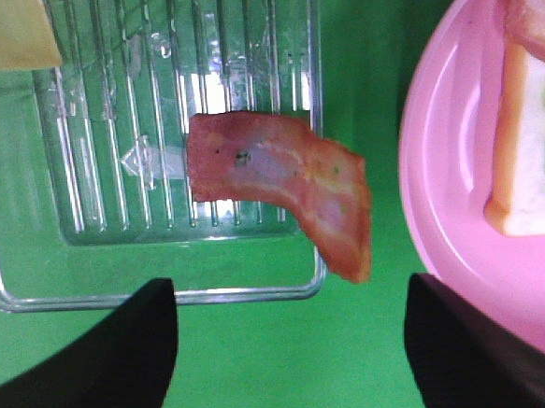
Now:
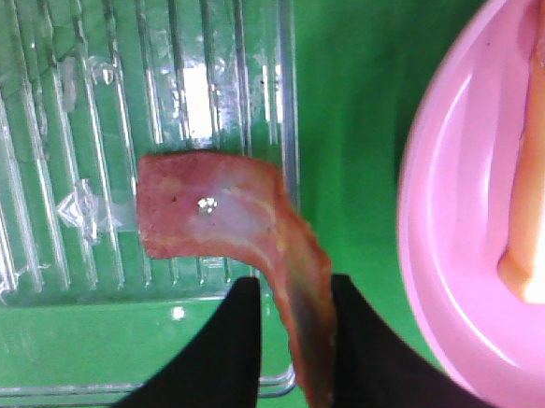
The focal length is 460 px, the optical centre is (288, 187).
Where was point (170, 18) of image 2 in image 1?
[217, 3]
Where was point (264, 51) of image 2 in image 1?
[290, 30]
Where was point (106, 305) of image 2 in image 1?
[157, 244]
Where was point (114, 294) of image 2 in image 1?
[165, 234]
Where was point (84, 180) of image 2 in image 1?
[144, 136]
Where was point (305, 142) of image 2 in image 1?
[323, 105]
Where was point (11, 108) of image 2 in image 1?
[88, 77]
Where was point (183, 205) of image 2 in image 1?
[224, 157]
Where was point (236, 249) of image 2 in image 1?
[267, 194]
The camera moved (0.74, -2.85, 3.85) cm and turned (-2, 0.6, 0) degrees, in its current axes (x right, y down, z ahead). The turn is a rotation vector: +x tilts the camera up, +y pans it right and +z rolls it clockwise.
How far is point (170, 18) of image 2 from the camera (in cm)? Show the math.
Match in image 1: (217, 3)
Lens distortion: small
With the camera's turn undone = (217, 3) rotated by (2, -0.6, 0) degrees = (211, -16)
Shift in x = 211 - 170 = 41 px
Pixels from centre = 211 - 288 = -77 px
Depth = (focal length × move right - pixels from centre × move ahead) / shift = (460 × 0.74 - (-77) × 3.85) / 41 = (340.4 - (-296.45)) / 41 = 636.85 / 41 = 15.5 cm
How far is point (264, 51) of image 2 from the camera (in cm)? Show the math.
Match in image 1: (290, 30)
Lens distortion: small
With the camera's turn undone = (290, 30) rotated by (2, -0.6, 0) degrees = (285, 12)
Shift in y = 12 - 51 = -39 px
Pixels from centre = 12 - 187 = -175 px
Depth = (focal length × move down - pixels from centre × move ahead) / shift = (460 × (-2.85) - (-175) × 3.85) / (-39) = (-1311 - (-673.75)) / (-39) = -637.25 / (-39) = 16.3 cm
